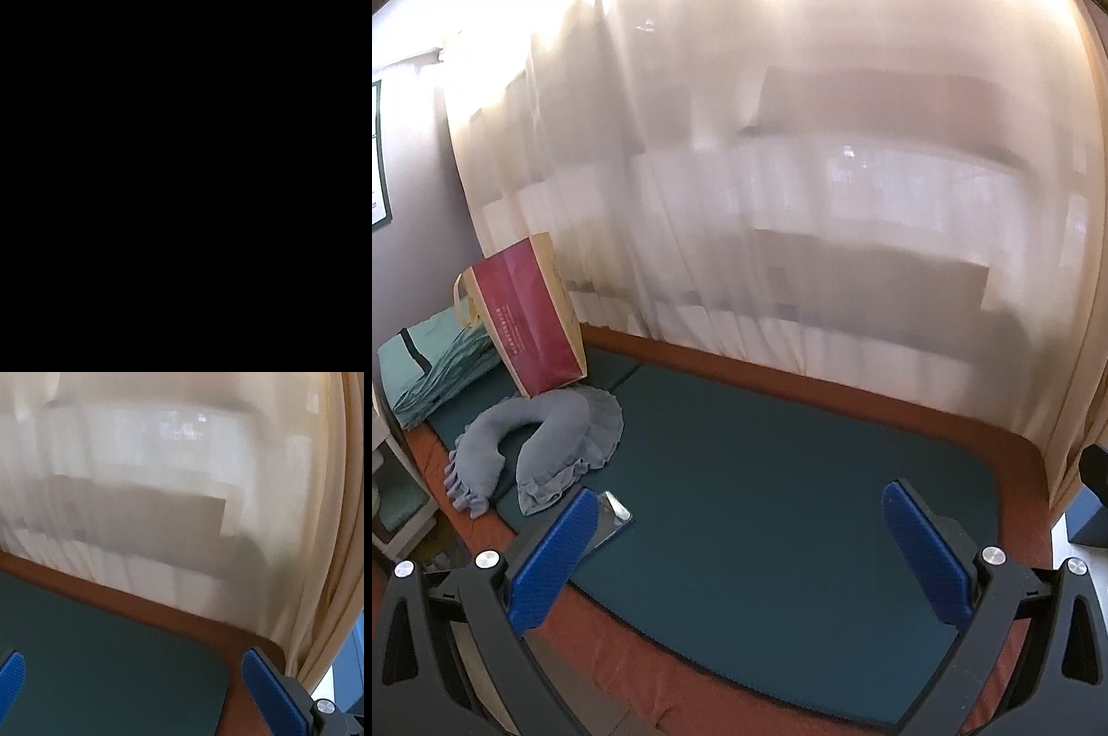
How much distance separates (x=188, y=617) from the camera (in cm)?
66.7

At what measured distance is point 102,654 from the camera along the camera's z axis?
0.51m

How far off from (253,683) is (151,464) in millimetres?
485

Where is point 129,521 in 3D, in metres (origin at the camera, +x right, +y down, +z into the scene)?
(-0.121, -0.076, 0.600)

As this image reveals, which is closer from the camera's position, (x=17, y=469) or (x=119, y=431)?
(x=119, y=431)

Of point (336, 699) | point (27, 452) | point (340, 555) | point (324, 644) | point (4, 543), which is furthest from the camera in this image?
point (336, 699)

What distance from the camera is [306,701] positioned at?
7.6cm

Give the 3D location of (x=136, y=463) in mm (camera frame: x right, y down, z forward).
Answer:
(-89, -190, 522)

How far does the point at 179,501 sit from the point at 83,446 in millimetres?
248

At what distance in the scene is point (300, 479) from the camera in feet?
1.46

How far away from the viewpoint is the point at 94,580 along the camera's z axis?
0.73m

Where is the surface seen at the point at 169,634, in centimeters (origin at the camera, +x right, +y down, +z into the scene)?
(-2.6, 18.7, 59.5)

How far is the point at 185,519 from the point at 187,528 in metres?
0.02

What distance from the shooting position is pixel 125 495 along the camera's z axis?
567 mm

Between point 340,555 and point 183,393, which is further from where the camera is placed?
point 183,393

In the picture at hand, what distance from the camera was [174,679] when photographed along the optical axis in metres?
0.49

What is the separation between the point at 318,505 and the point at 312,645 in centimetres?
25.8

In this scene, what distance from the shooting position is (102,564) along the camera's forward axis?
0.69 metres

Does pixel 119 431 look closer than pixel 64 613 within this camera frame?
Yes

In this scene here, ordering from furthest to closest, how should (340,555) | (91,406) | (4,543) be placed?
1. (4,543)
2. (91,406)
3. (340,555)

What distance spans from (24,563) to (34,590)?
17.0 centimetres

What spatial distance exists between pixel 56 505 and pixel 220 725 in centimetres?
64.7

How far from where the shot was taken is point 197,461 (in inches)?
19.31
